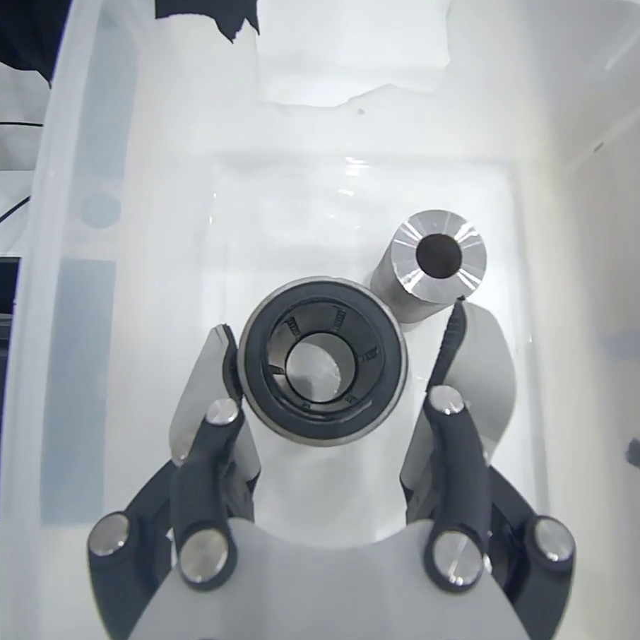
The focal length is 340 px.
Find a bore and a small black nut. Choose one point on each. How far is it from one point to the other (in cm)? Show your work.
Bore: at (431, 265), depth ≈ 13.1 cm
Small black nut: at (636, 451), depth ≈ 11.7 cm
Difference across the image ≈ 10.2 cm
Depth difference = 13.1 - 11.7 = 1.4 cm
Straight-line distance = √(difference across the image² + depth difference²) = √(10.2² + 1.4²) = 10.3 cm
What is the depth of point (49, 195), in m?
0.08
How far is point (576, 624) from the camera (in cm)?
14.2
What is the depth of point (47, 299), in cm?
7.4
